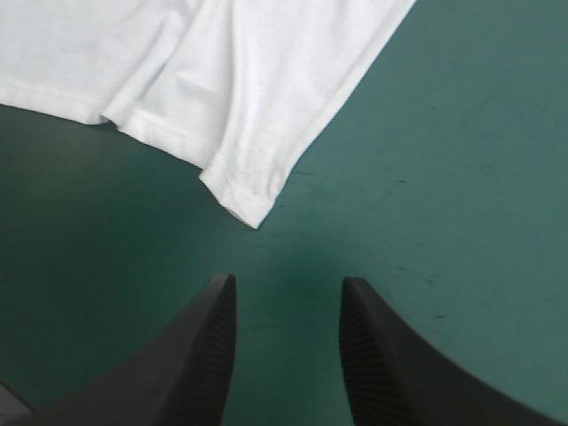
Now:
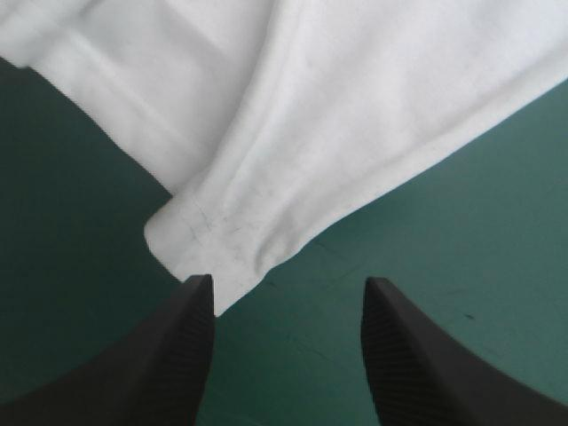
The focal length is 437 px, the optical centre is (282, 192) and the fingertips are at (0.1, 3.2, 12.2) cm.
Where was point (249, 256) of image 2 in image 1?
[262, 190]
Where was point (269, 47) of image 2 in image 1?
[236, 82]
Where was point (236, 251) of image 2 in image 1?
[253, 189]
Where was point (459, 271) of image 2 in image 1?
[383, 157]
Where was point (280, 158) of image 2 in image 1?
[260, 132]
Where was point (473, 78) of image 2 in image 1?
[342, 59]
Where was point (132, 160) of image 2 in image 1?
[182, 160]
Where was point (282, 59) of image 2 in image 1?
[244, 83]
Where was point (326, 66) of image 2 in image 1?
[267, 80]
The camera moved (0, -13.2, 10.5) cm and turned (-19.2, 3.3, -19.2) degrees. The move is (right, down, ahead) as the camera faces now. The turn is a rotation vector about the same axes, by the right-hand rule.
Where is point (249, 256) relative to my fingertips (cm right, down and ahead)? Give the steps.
Match in image 1: (262, 190)
Lens distortion: small
Without the rotation = (262, 190) rotated by (19.2, -3.3, 19.2) degrees = (262, 29)
Parallax in y = 29 − 256 = -227 px
Pixels from centre = 29 − 192 = -163 px
Depth = (focal length × move down − pixels from centre × move ahead) / parallax = (437 × (-13.2) − (-163) × 10.5) / (-227) = (-5768.4 − (-1711.5)) / (-227) = -4056.9 / (-227) = 17.9 cm
Right of the camera = (x − centre x) × depth / focal length = (249 − 282) × 17.9 / 437 = -1.4 cm
Down from the camera = (y − centre y) × depth / focal length = (256 − 192) × 17.9 / 437 = 2.6 cm
From the fingertips = (right, down, depth) − fingertips = (-1.4, 2.6, 17.9) − (0.1, 3.2, 12.2) = (-1.5, -0.6, 5.7) cm
Is that point where the fingertips would close? no
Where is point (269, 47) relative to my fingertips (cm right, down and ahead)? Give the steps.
Match in image 1: (236, 82)
Lens distortion: small
Without the rotation = (236, 82) rotated by (19.2, -3.3, 19.2) degrees = (274, -110)
Parallax in y = -110 − 47 = -157 px
Pixels from centre = -110 − 192 = -302 px
Depth = (focal length × move down − pixels from centre × move ahead) / parallax = (437 × (-13.2) − (-302) × 10.5) / (-157) = (-5768.4 − (-3171)) / (-157) = -2597.4 / (-157) = 16.5 cm
Right of the camera = (x − centre x) × depth / focal length = (269 − 282) × 16.5 / 437 = -0.5 cm
Down from the camera = (y − centre y) × depth / focal length = (47 − 192) × 16.5 / 437 = -5.5 cm
From the fingertips = (right, down, depth) − fingertips = (-0.5, -5.5, 16.5) − (0.1, 3.2, 12.2) = (-0.6, -8.7, 4.3) cm
Is that point where the fingertips would close? no
